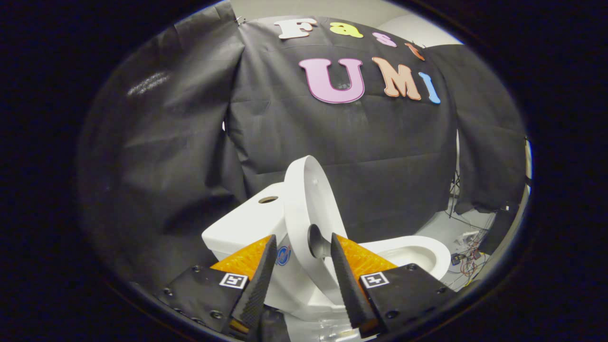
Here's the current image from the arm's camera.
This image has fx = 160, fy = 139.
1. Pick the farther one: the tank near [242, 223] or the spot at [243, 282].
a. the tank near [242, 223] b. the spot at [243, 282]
a.
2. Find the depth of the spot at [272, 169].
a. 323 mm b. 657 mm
b.
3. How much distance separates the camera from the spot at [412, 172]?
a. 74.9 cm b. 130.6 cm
a.
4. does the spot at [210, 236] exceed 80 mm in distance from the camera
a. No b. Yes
b.
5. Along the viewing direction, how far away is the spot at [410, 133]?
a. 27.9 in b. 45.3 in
a.
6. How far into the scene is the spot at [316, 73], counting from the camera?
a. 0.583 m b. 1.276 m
a.
